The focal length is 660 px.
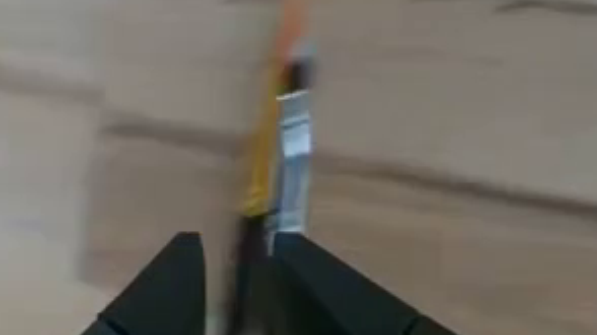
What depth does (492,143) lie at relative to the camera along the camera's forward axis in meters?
0.120

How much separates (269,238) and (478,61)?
0.049 metres

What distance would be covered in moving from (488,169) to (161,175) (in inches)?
2.33

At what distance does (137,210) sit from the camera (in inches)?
5.07

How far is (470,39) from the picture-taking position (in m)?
0.114

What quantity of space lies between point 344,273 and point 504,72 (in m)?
0.049

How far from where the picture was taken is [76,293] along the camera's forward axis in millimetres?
136

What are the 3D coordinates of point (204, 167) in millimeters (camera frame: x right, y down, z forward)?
(-18, 0, 125)

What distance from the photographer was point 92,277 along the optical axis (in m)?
0.135

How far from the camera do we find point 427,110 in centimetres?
11.9

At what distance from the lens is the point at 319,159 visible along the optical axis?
0.123 m

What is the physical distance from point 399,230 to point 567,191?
0.094 ft

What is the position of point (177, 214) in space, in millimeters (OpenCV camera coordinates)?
(-24, 9, 128)

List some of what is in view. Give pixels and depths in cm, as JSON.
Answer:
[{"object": "thin dark-handled paintbrush", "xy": [283, 153], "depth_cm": 12.3}]

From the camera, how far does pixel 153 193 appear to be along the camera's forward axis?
5.01 inches
